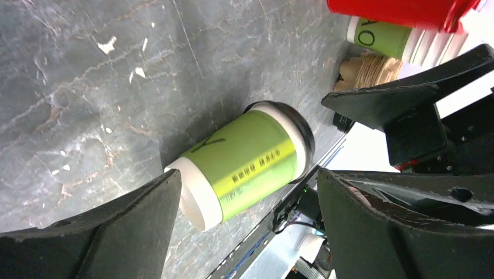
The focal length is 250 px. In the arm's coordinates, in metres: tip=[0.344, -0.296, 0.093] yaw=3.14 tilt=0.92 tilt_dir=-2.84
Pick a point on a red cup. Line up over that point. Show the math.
Red cup: pixel (431, 14)
Going straight down, the gripper lands at: (161, 123)
Gap right in the picture ≈ 0.258 m
Gap up in the picture ≈ 0.051 m
Picture right, in the arm's axes = (cos(yaw), sin(yaw)) = (cos(3.14), sin(3.14)) = (-1.000, 0.002)
Picture up, in the arm's axes = (-sin(yaw), cos(yaw)) = (-0.002, -1.000)
Move = gap right × picture right + gap up × picture up = 0.258 × (-1.000, 0.002) + 0.051 × (-0.002, -1.000) = (-0.258, -0.050) m
New position = tip + move = (0.344, -0.296) + (-0.258, -0.050) = (0.086, -0.346) m
Distance to move = √((-0.258)² + (-0.050)²) = 0.263 m
Lined up to begin with (within 0.02 m)? 0.263 ≥ 0.02, so no
